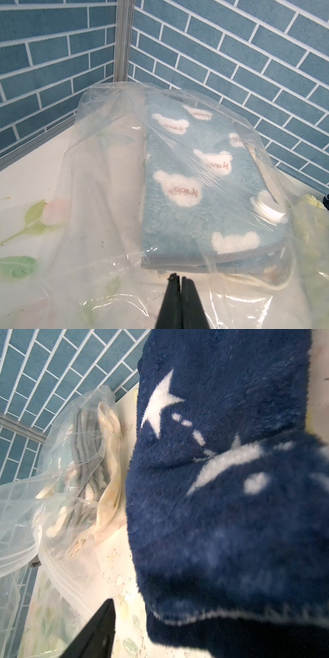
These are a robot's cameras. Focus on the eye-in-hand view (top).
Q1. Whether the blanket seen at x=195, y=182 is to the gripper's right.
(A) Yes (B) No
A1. (A) Yes

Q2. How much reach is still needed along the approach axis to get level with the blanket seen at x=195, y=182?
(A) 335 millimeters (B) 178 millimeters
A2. (B) 178 millimeters

